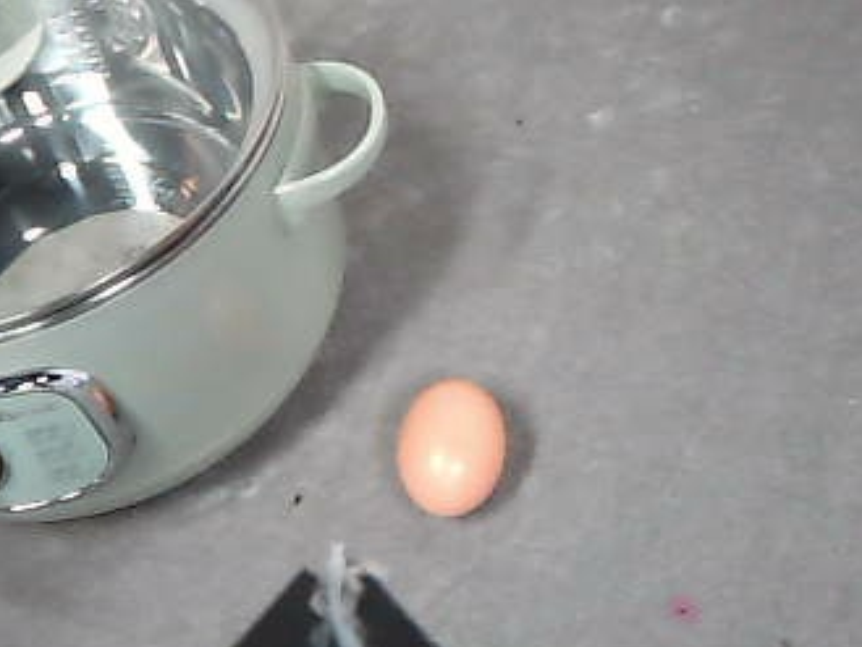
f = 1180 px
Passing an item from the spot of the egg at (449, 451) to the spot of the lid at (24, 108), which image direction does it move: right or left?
left
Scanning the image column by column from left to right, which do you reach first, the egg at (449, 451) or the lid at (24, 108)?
the lid
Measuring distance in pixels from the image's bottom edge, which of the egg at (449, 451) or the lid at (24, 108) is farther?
the lid
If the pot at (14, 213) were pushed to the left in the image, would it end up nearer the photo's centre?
no
